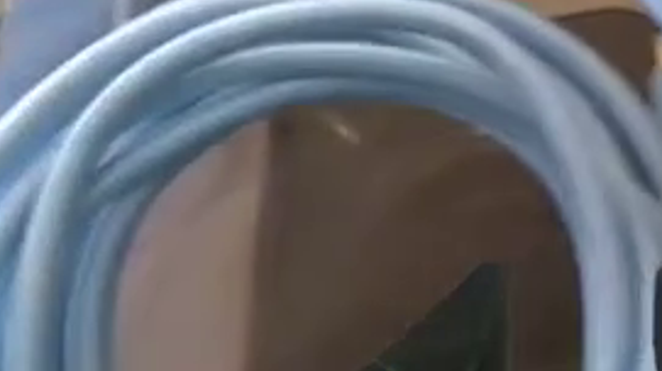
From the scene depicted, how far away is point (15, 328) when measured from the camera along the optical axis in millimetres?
160

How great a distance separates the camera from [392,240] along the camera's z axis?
0.690ft

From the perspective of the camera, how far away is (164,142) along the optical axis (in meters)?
0.167

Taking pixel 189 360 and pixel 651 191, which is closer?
pixel 651 191

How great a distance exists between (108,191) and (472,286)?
0.302 feet

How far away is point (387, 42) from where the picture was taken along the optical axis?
0.503 feet

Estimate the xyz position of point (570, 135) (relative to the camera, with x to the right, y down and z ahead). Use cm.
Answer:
(4.1, -0.9, 13.3)

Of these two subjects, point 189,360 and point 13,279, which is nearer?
point 13,279

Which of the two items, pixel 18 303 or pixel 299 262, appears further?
pixel 299 262

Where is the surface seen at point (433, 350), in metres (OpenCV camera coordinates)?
(0.010, 0.016, 0.079)

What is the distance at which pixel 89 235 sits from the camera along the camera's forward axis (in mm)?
167

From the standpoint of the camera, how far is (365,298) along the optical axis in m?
0.209

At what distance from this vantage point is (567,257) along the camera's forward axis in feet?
0.605

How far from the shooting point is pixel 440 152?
0.210 meters

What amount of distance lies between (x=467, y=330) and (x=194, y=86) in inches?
3.73

